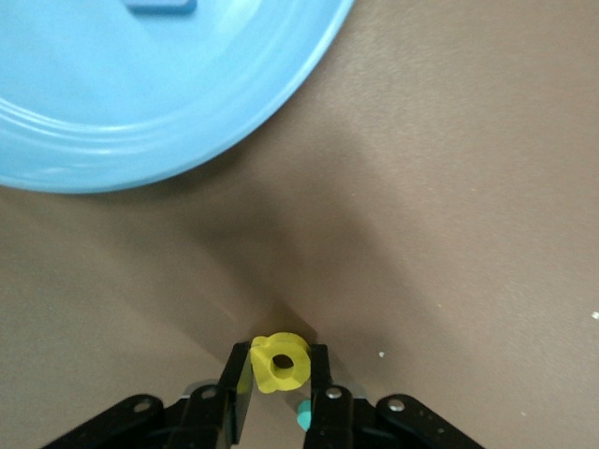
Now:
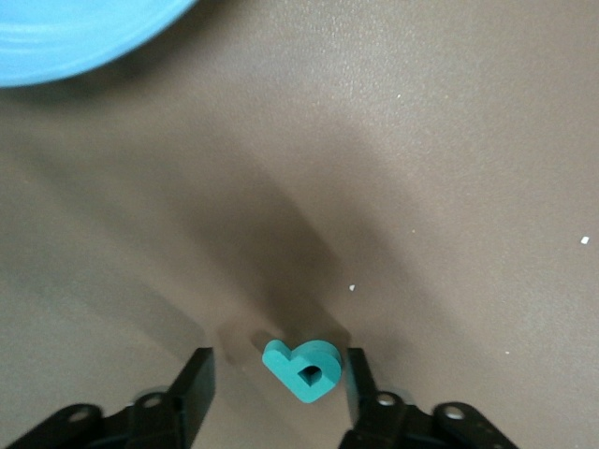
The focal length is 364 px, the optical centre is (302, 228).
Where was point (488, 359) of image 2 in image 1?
[504, 418]
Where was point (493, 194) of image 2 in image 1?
[512, 273]
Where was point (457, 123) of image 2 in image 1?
[481, 212]
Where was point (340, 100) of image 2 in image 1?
[377, 191]
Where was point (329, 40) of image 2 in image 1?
[369, 140]
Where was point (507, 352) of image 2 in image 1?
[523, 412]
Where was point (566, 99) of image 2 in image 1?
[579, 194]
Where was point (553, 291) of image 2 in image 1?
[566, 359]
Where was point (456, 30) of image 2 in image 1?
[482, 134]
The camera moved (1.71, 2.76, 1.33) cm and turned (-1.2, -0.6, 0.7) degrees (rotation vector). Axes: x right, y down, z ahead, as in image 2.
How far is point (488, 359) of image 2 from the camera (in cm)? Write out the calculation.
Same point in image 1: (504, 418)
Lens distortion: small
Without the rotation = (504, 418) rotated by (1.2, 0.6, -0.7) degrees = (509, 407)
Disparity in y = 407 - 359 = 48 px
Pixels from centre = 407 - 228 = 179 px
Depth = (focal length * move down - pixels from centre * move ahead) / disparity = (364 * 2.76 - 179 * 1.33) / 48 = (1004.64 - 238.07) / 48 = 766.57 / 48 = 16.0 cm
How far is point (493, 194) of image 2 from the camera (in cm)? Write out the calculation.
Same point in image 1: (512, 273)
Lens distortion: small
Without the rotation = (512, 273) rotated by (1.2, 0.6, -0.7) degrees = (517, 263)
Disparity in y = 263 - 194 = 69 px
Pixels from centre = 263 - 228 = 35 px
Depth = (focal length * move down - pixels from centre * move ahead) / disparity = (364 * 2.76 - 35 * 1.33) / 69 = (1004.64 - 46.55) / 69 = 958.09 / 69 = 13.9 cm
